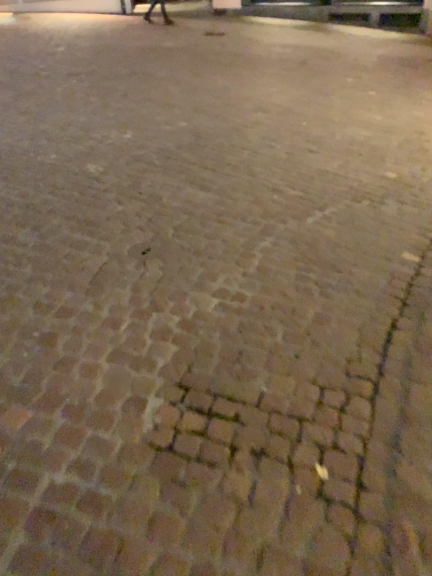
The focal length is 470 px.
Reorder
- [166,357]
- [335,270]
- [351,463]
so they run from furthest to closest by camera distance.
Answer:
[335,270], [166,357], [351,463]

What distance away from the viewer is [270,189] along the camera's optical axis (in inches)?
132

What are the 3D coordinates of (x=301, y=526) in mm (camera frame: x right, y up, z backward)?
(234, -661, -1273)

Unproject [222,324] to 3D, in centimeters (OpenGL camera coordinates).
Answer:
(3, -18, -203)

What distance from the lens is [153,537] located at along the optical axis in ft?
4.05

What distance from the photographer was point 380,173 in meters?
3.73

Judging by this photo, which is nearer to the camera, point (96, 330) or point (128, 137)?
point (96, 330)

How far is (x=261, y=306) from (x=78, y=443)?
39.6 inches

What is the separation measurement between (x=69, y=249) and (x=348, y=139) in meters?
3.07

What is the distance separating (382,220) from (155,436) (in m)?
2.12

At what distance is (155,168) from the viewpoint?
3.63m

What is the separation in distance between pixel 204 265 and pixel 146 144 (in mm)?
2119

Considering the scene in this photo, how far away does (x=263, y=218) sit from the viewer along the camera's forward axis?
2943mm

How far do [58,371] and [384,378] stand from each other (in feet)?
4.02

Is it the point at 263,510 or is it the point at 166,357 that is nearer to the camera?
the point at 263,510

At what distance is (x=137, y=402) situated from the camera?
5.38ft

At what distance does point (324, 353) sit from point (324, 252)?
0.85m

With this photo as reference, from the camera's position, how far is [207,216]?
294 cm

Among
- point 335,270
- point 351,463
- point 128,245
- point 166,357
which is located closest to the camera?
point 351,463

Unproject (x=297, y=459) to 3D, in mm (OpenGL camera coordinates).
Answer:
(254, -549, -1460)

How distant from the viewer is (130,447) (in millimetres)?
1478

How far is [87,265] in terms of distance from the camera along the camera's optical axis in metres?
2.40

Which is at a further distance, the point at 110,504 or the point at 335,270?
the point at 335,270
